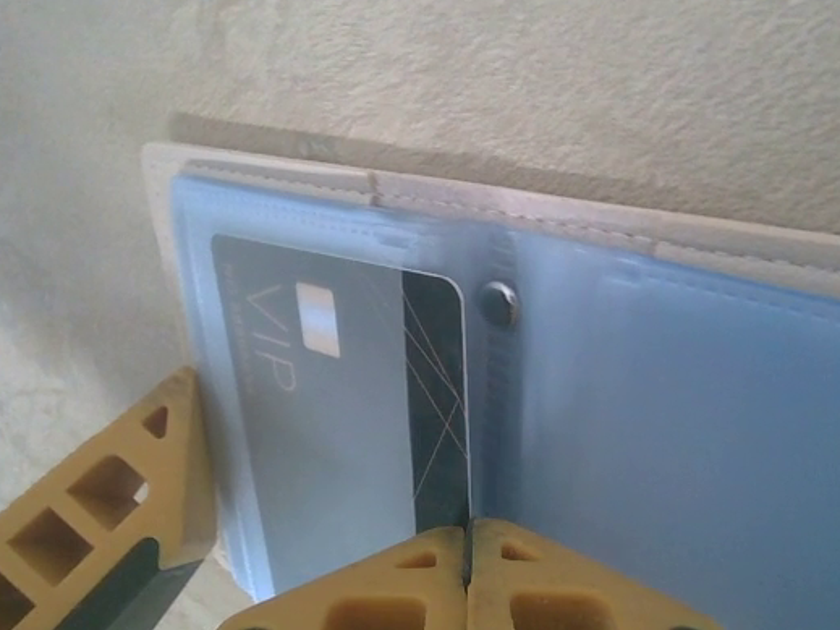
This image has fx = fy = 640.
(1) Before grasping, in my camera's picture, do I need to go up or down to point straight at the dark grey VIP credit card located at 347,349?
Solution: up
(2) If the hand keeps moving straight where it points, how far until the fingertips are level with the dark grey VIP credit card located at 347,349?
Solution: 2.4 centimeters
(3) do i go right to grab the dark grey VIP credit card located at 347,349?
Solution: no
